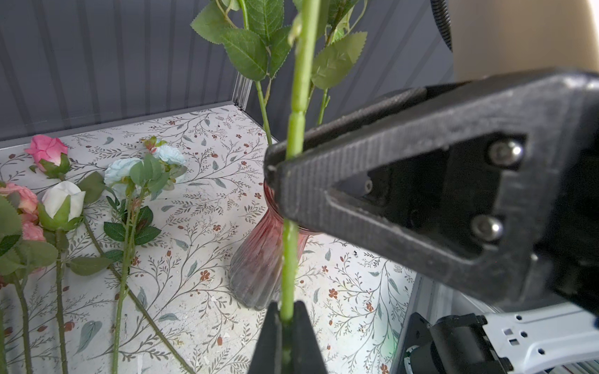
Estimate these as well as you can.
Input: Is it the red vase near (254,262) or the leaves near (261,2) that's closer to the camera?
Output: leaves
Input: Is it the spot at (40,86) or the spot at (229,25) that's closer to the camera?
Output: spot at (229,25)
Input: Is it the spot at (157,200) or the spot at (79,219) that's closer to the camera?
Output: spot at (79,219)
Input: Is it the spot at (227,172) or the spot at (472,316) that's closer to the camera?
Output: spot at (472,316)
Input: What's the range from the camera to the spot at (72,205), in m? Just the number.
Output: 0.321
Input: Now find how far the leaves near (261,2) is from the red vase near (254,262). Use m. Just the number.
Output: 0.274
